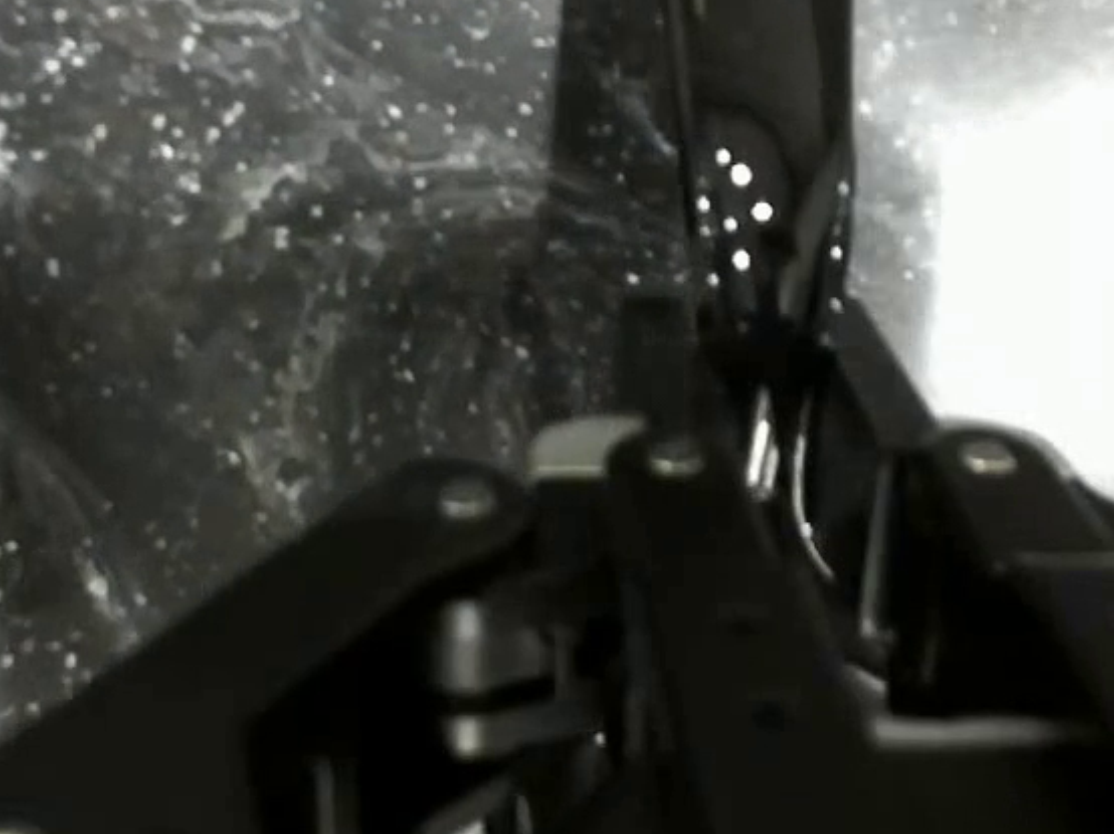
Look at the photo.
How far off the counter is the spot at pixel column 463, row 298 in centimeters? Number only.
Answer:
0.0
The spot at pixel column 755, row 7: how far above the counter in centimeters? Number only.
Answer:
3.8
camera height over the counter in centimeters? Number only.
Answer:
20.2
